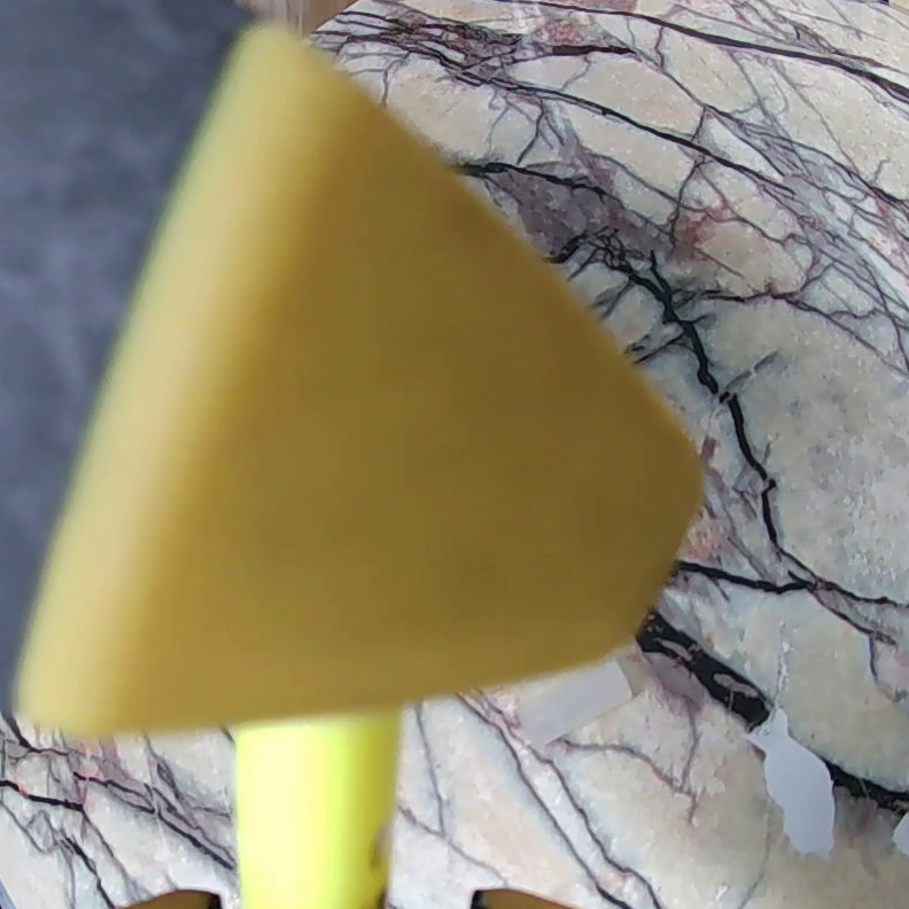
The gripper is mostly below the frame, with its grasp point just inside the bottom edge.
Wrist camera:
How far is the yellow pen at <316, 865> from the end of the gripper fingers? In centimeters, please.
2.3 centimeters
